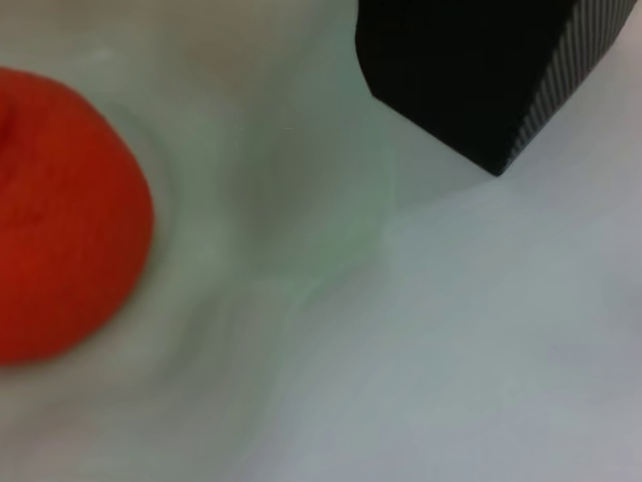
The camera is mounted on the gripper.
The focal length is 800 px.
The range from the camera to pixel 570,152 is 27.3 centimeters.
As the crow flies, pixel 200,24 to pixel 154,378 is 11.6 centimeters.
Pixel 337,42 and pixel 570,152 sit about 9.2 centimeters from each other.
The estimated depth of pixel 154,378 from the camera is 23.2 centimeters.
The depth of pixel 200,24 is 26.4 centimeters.
